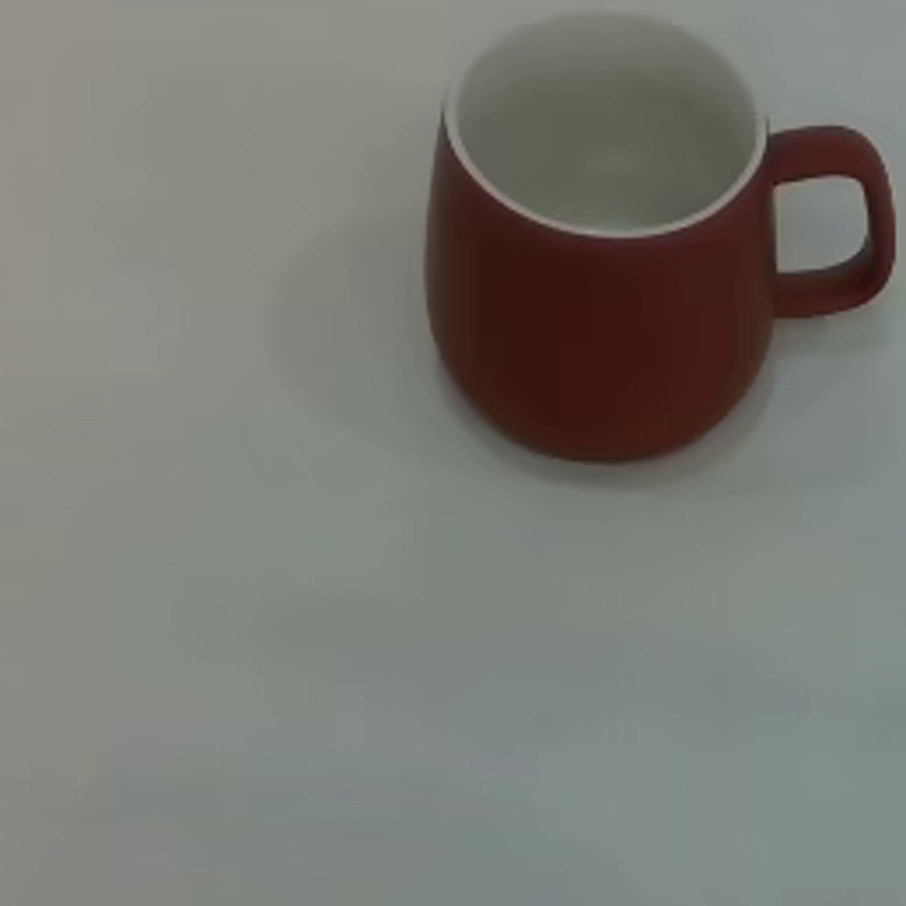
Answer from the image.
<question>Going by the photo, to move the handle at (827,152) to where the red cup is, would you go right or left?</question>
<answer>left</answer>
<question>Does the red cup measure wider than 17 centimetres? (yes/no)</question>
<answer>No.</answer>
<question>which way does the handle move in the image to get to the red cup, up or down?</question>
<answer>down</answer>
